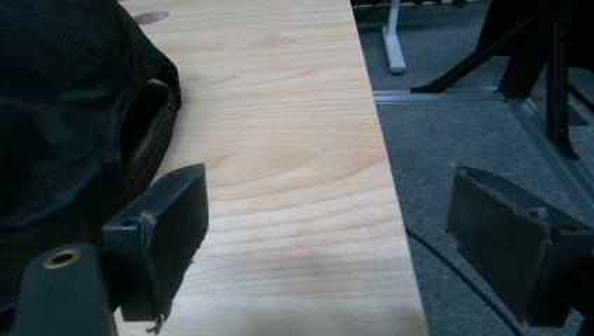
### What's the camera's distance to the cap @ [63, 111] in centimetres?
~13.6 centimetres

### Check whether the distance from the camera to point [521, 153] exceeds 60 centimetres.
yes

### Point [479, 87] nearer to the lens than point [196, 143]?
no

